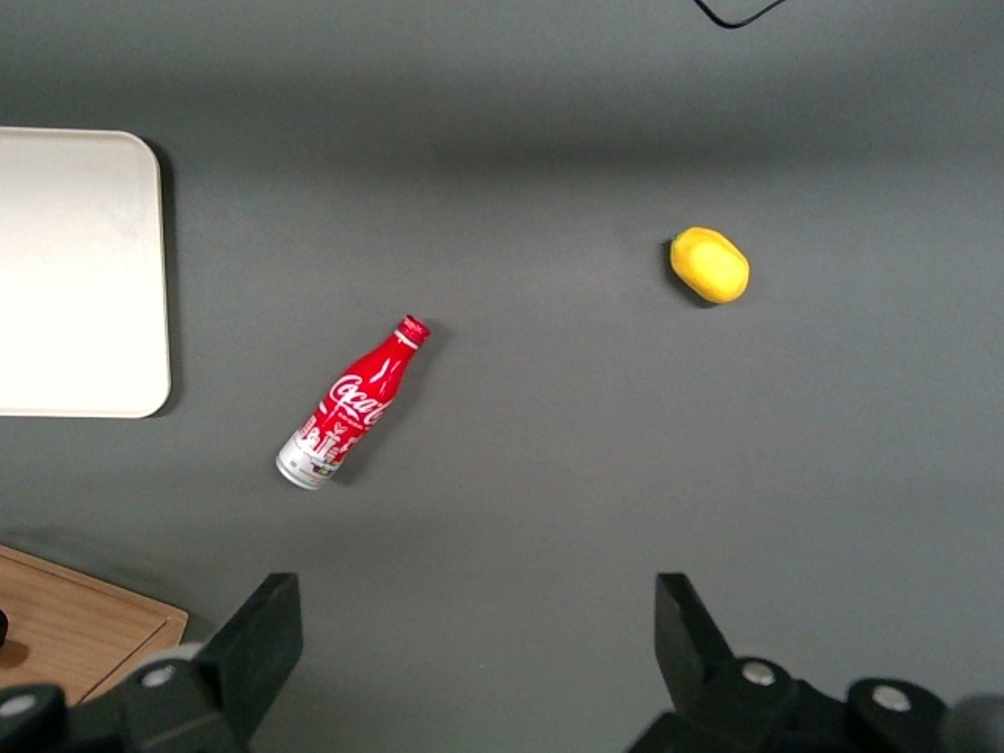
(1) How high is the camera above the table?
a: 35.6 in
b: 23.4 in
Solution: b
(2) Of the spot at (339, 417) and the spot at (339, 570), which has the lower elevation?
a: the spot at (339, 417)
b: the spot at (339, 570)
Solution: b
